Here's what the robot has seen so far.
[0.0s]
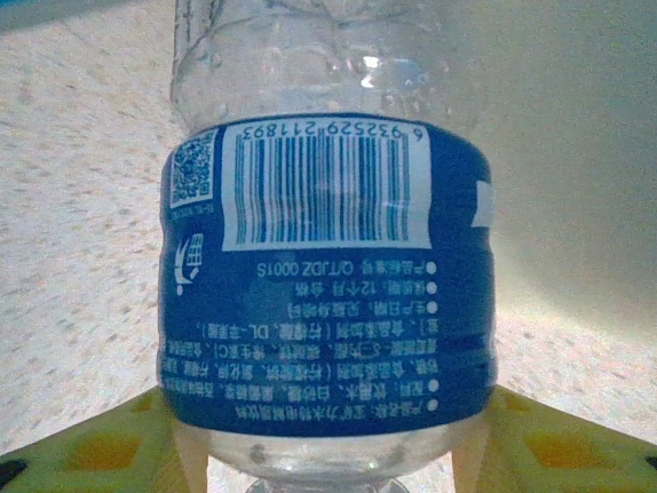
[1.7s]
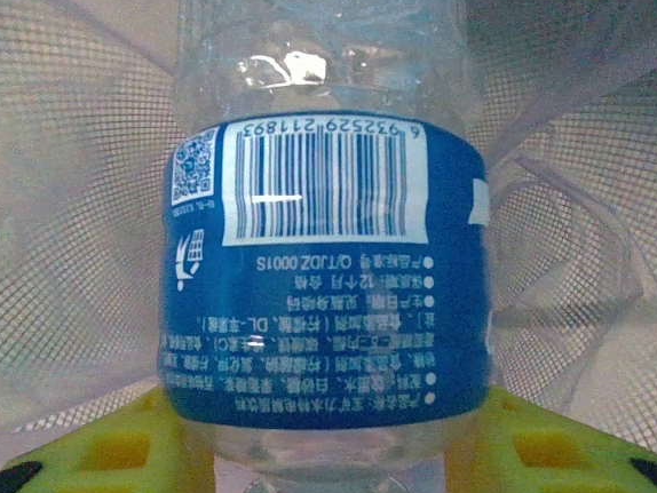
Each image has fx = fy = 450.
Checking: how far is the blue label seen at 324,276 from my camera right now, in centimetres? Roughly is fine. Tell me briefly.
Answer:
Close to 7 centimeters.
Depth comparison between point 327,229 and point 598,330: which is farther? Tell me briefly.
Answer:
I think point 598,330.
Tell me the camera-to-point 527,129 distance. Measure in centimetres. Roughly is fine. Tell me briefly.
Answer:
Estimated at 19 centimeters.
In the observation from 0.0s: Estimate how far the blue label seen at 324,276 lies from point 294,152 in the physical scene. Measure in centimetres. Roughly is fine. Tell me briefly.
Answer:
Roughly 2 centimeters in a straight line.
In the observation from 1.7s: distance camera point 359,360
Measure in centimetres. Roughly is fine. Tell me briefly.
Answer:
It's 7 centimeters away.
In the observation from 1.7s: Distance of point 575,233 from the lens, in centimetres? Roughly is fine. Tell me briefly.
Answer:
Approximately 19 centimeters.
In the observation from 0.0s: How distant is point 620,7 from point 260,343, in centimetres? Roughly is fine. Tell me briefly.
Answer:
About 27 centimeters apart.
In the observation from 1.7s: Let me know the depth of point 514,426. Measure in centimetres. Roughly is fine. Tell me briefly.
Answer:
Roughly 7 centimeters from the viewpoint.
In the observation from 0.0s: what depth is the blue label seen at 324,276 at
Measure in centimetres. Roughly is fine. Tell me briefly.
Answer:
I'd say 7 centimeters.
